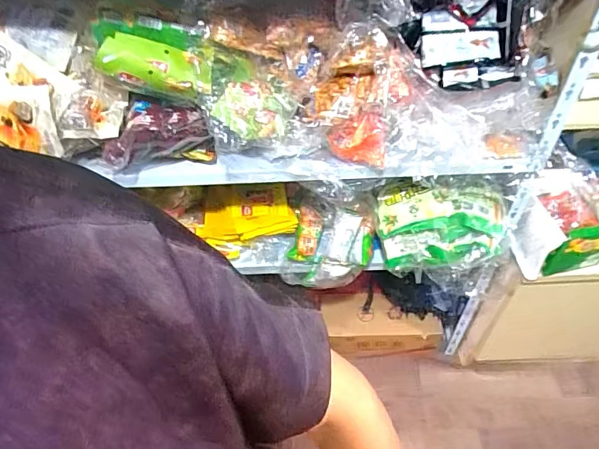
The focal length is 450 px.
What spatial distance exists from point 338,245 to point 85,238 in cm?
94.7

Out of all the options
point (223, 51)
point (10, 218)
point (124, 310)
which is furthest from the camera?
point (223, 51)

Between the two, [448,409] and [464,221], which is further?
[448,409]

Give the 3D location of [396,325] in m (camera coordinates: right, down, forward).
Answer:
(0.320, 0.333, 1.482)

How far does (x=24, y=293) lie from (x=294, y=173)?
0.78 metres

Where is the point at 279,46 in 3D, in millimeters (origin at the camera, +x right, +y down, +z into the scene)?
(-37, -333, 844)

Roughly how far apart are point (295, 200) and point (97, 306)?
1015 millimetres

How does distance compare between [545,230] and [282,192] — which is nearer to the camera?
[545,230]

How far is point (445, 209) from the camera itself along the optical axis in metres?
1.06

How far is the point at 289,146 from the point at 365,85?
19.0 cm

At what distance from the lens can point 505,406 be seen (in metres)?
1.44

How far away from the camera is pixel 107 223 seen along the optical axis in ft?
0.64

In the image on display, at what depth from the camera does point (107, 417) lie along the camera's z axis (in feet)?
0.67

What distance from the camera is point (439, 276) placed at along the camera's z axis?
115.7cm

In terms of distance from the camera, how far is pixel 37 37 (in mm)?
823

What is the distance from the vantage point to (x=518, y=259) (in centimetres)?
103.9

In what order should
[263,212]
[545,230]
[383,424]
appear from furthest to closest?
1. [263,212]
2. [545,230]
3. [383,424]

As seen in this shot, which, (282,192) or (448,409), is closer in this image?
(282,192)

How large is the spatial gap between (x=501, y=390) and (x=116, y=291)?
1.56 metres

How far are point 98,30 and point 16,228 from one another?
0.76 metres

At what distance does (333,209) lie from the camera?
113.7cm

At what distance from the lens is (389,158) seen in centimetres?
88.4

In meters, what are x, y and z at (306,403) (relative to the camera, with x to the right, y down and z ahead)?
(0.005, 0.132, 0.332)
